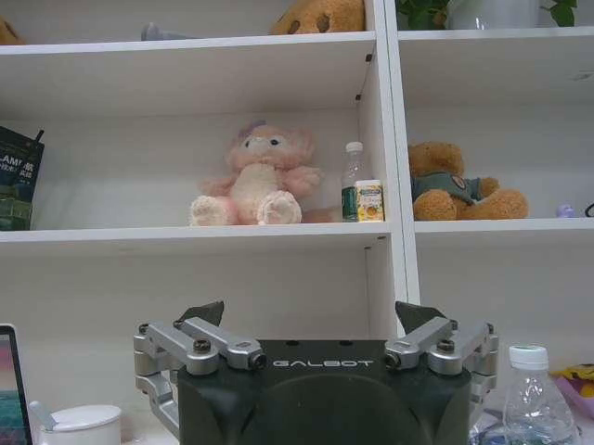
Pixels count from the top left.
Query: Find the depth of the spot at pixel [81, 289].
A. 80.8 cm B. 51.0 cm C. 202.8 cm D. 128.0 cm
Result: A
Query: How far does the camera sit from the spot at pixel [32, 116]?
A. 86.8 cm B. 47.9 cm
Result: A
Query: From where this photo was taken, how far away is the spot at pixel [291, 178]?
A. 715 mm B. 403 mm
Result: A
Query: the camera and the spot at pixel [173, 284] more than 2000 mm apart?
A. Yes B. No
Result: B
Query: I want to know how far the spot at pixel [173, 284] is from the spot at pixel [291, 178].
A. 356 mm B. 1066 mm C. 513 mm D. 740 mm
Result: A
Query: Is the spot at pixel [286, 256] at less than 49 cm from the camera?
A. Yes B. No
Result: B
